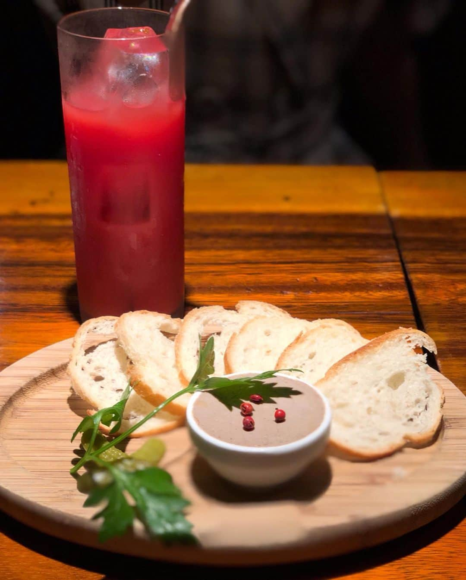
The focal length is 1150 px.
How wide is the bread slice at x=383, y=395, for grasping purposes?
It's about 2.3 inches across.
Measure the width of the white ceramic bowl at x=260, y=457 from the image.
Best guess: 2.1 inches.
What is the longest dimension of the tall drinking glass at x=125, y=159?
Around 6.2 inches, longest side.
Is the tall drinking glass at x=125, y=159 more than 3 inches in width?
no
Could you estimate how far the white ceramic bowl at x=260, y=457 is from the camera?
18.5 inches from the camera.
